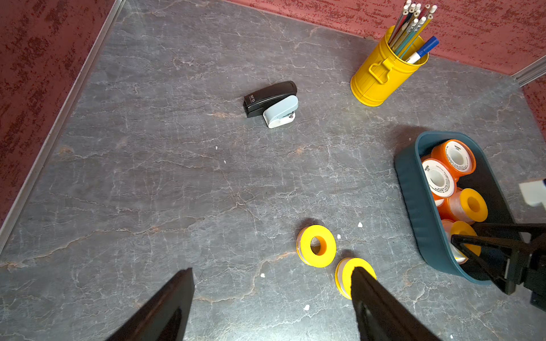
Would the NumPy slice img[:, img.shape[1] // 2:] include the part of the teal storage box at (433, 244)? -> yes
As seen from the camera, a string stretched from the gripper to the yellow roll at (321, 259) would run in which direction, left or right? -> right
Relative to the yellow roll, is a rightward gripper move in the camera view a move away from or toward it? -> toward
